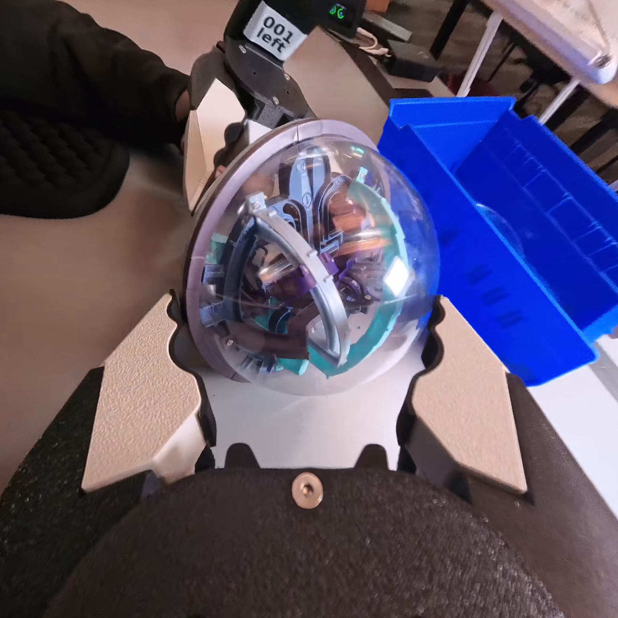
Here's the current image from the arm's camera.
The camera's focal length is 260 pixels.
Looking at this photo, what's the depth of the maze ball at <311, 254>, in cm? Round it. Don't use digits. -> eleven centimetres
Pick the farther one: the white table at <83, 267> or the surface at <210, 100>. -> the white table at <83, 267>
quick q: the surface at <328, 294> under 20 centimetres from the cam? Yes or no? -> yes
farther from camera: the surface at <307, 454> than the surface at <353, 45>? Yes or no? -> no
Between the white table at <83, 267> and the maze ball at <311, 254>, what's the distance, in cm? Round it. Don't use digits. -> twenty-three centimetres
